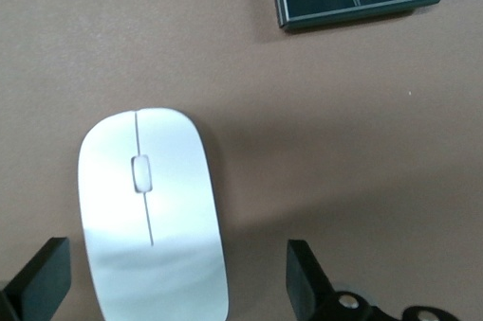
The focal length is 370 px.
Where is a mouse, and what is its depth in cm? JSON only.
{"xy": [152, 232], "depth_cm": 15.7}
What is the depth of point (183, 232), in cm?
15.8
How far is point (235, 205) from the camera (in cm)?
18.1
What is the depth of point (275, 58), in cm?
17.7
